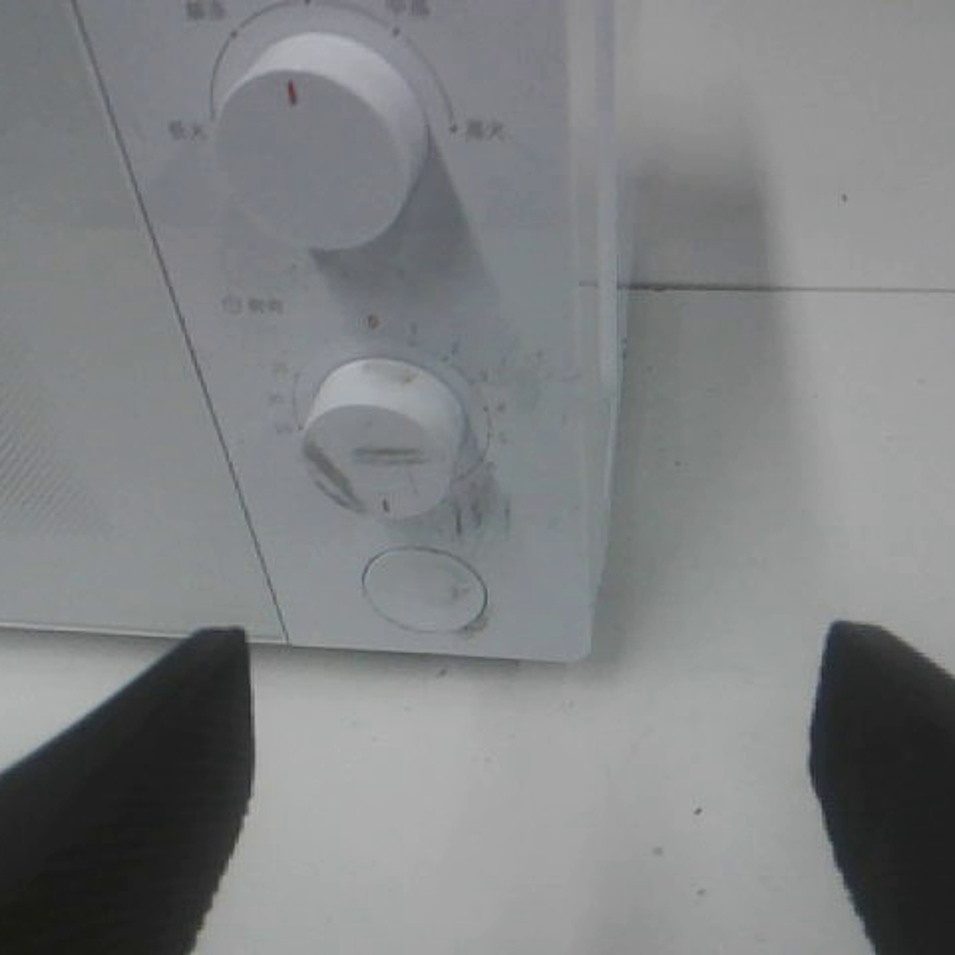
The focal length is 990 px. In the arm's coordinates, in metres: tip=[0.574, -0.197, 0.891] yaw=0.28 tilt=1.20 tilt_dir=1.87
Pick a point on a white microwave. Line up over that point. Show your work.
White microwave: pixel (259, 333)
Where the gripper would land: below the image
Offset right in the image ≈ -0.064 m
Offset up in the image ≈ 0.122 m
Image right, in the arm's axes = (cos(yaw), sin(yaw)) = (cos(0.28), sin(0.28)) = (0.961, 0.276)
Image up, in the arm's axes = (-sin(yaw), cos(yaw)) = (-0.276, 0.961)
Move = offset right · image right + offset up · image up = -0.064 · (0.961, 0.276) + 0.122 · (-0.276, 0.961) = (-0.095, 0.100) m
New position = tip + move = (0.574, -0.197) + (-0.095, 0.100) = (0.479, -0.097) m
Length of the move = √((-0.095)² + 0.100²) = 0.138 m
Already lined up (within 0.02 m)? 0.138 ≥ 0.02, so no
